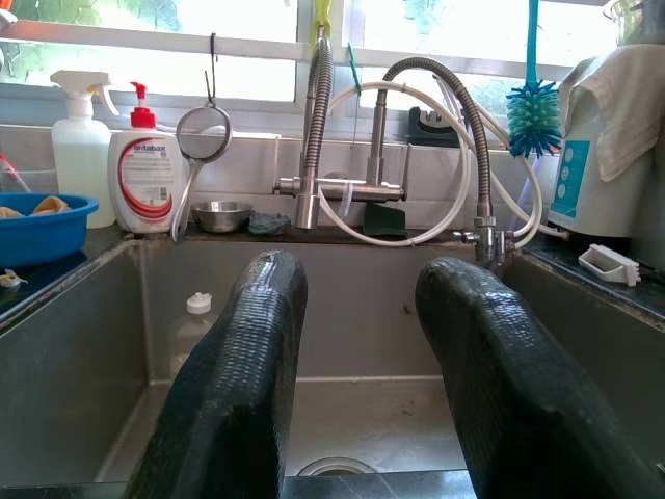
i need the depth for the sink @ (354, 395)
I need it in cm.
About 61.8 cm.

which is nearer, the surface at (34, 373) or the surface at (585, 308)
The surface at (34, 373).

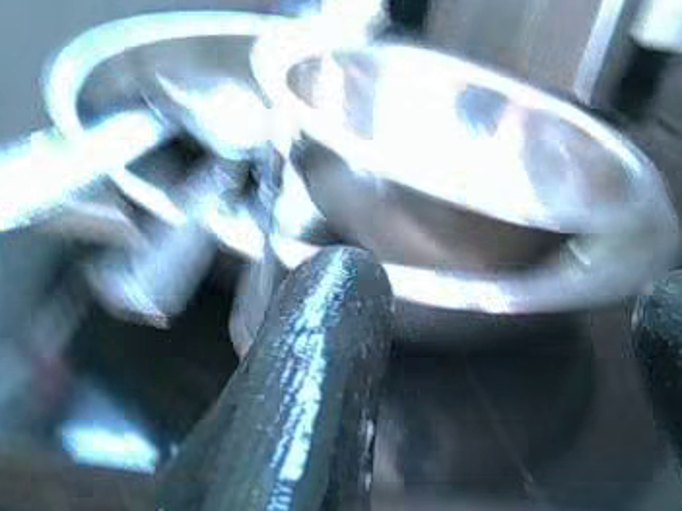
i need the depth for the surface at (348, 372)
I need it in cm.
About 7.1 cm.

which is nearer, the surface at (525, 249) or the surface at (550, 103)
The surface at (525, 249).

